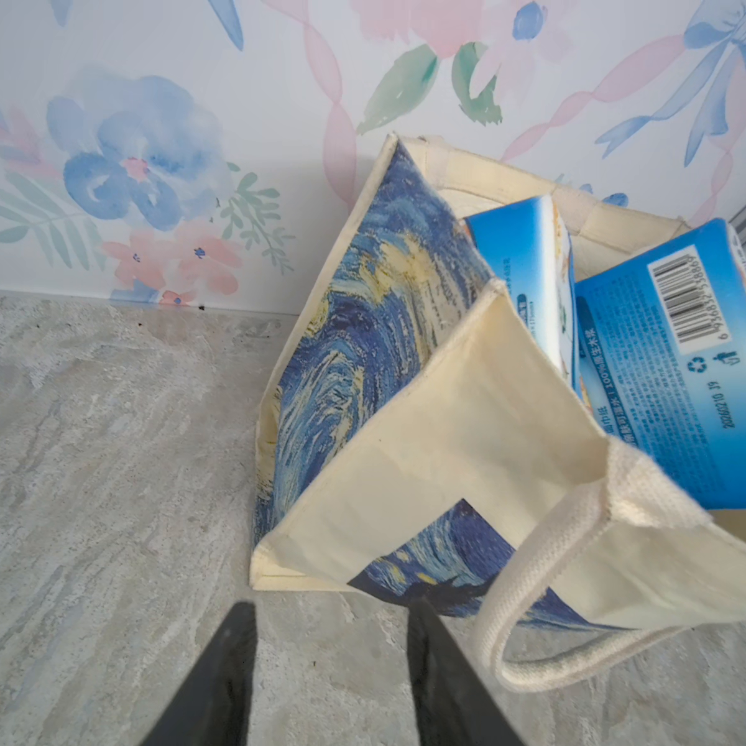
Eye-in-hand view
You point straight at the barcode @ (x=681, y=296) after moving 17.0 cm to the right and 3.0 cm up.
Along where the gripper points, the separation between its tips and the barcode @ (x=681, y=296) is 13.6 cm.
